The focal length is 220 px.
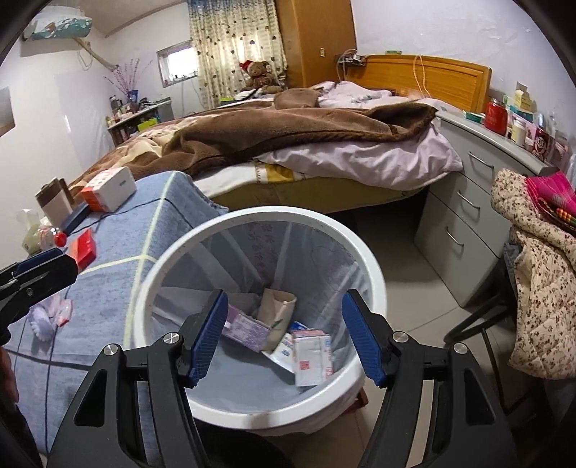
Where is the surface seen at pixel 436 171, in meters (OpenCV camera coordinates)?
(0.462, -0.204, 0.527)

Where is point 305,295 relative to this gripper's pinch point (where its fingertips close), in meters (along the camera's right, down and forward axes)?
(0.031, 0.043, 0.178)

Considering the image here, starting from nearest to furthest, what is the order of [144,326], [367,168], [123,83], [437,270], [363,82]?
[144,326] → [367,168] → [437,270] → [363,82] → [123,83]

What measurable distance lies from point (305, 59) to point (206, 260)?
196.2 cm

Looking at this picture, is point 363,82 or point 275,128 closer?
point 275,128

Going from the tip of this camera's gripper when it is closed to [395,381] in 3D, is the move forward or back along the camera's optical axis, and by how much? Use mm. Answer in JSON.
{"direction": "back", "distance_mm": 77}

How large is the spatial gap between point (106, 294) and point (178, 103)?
273.7cm

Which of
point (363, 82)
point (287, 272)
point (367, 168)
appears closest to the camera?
point (287, 272)

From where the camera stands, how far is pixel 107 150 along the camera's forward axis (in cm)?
170.6

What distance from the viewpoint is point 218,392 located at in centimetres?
16.6

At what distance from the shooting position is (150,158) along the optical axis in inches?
26.48

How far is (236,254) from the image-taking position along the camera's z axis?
0.298 meters

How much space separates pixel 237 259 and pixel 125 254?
16.5 cm

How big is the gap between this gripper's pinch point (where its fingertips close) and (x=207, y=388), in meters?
0.127

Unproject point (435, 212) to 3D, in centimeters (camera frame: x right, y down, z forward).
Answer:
(54.9, -9.4, 66.0)

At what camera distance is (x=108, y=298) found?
0.650 ft

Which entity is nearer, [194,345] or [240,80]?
[194,345]

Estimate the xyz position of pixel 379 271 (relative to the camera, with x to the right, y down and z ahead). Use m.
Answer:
(0.084, 0.028, 0.180)

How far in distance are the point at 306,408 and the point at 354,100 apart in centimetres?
135.0

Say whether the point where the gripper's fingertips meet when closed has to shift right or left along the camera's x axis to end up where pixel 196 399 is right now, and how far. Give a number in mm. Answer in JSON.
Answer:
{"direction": "left", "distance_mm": 64}

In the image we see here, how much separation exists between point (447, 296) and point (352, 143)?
641 mm

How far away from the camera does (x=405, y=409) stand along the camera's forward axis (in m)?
0.041

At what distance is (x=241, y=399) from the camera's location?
0.167 m

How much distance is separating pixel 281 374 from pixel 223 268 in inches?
6.39

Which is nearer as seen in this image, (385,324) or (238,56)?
(385,324)

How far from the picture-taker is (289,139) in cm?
58.3

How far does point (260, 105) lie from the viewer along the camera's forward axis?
4.408 feet
